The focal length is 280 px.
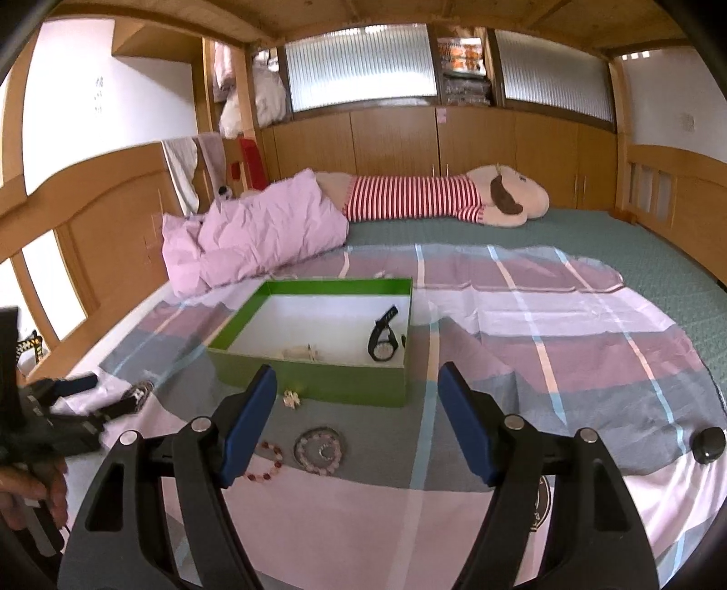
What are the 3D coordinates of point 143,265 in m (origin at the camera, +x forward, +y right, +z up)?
(0.607, -0.605, 0.085)

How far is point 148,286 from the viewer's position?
627 mm

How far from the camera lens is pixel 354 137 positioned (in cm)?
112.1

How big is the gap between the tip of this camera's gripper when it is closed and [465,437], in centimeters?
6.1

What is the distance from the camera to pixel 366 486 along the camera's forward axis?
0.234 metres

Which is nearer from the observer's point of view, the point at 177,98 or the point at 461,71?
the point at 461,71

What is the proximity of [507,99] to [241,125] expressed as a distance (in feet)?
4.171

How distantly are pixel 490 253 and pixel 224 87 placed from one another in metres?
1.417

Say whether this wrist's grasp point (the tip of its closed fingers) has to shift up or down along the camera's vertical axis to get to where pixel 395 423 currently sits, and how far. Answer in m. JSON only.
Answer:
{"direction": "down", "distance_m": 0.113}

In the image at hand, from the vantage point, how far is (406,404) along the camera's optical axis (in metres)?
0.325

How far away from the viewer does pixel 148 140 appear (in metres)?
1.529

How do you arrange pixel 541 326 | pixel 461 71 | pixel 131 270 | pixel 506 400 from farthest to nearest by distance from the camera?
pixel 461 71
pixel 131 270
pixel 541 326
pixel 506 400

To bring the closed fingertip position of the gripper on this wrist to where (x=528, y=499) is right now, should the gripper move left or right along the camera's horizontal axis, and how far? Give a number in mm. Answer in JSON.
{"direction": "right", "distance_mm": 38}

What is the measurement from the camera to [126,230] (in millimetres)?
538

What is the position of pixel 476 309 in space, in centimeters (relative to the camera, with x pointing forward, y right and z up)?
(46.7, 20.7, -2.4)

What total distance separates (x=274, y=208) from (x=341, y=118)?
25.75 inches

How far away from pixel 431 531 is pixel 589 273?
65.3cm

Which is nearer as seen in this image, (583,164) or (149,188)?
(149,188)

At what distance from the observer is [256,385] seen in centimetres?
9.3

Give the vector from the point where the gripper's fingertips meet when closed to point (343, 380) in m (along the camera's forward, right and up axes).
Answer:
(0.182, -0.020, -0.060)

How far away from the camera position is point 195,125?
2014mm

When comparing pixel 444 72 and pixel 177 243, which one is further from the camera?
pixel 444 72

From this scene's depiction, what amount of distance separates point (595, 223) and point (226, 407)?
4.396 ft

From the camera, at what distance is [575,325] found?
386mm

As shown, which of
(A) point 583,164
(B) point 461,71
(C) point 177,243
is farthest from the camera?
(B) point 461,71

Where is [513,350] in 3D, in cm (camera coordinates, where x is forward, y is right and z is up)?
(36.9, 22.9, -8.2)

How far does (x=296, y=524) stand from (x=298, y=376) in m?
0.178
